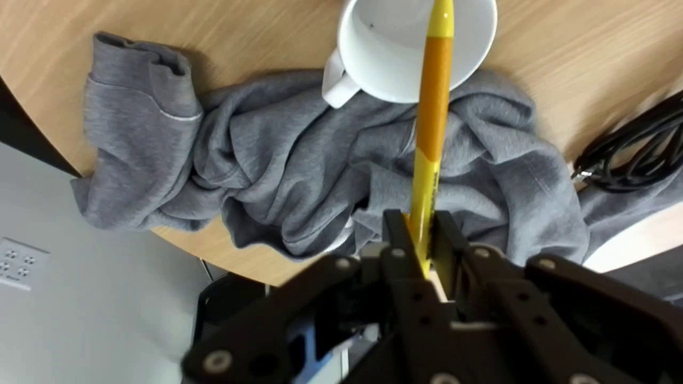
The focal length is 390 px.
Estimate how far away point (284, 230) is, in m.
0.391
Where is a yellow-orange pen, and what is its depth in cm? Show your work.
Pixel: (433, 102)
Edge pixels: (415, 138), (443, 141)
Size in the image = √((443 − 415)² + (141 − 138)²) = 28 px
Actual size ≈ 1.0 cm
Depth = focal length × actual size / size in the image = 390 × 1.0 / 28 = 13.9 cm
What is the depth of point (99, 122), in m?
0.351
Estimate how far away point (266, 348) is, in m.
0.087
